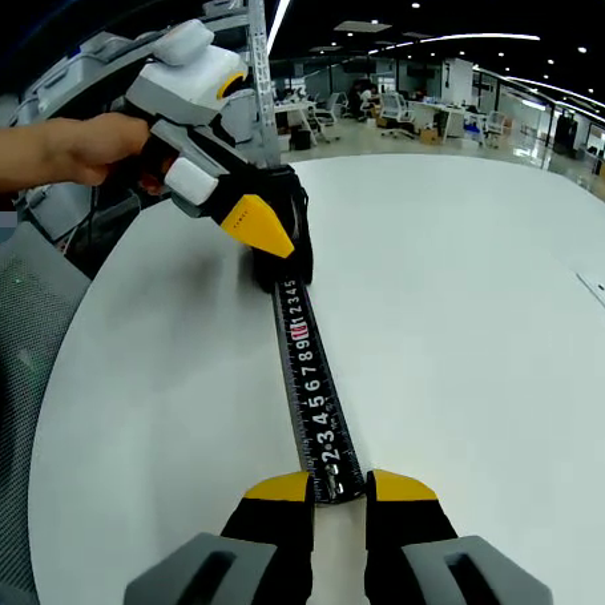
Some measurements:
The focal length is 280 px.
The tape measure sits 114 mm from the camera.
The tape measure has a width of 25 mm.
